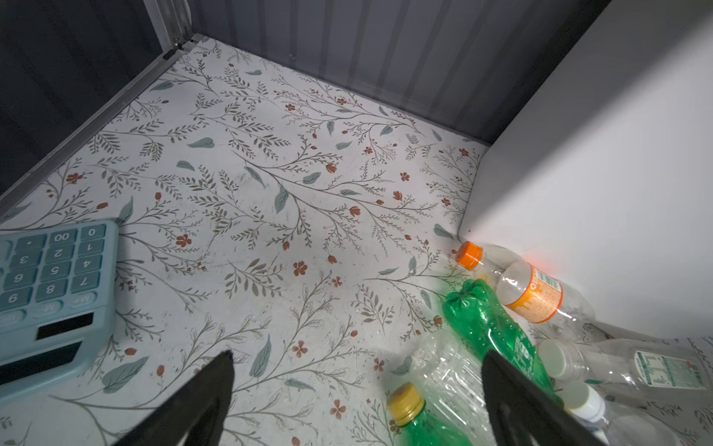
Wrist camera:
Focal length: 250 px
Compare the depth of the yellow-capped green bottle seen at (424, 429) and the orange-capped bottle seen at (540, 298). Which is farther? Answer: the orange-capped bottle
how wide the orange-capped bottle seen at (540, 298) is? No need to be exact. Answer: about 2 inches
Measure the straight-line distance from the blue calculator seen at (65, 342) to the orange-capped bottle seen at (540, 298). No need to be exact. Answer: about 17 inches
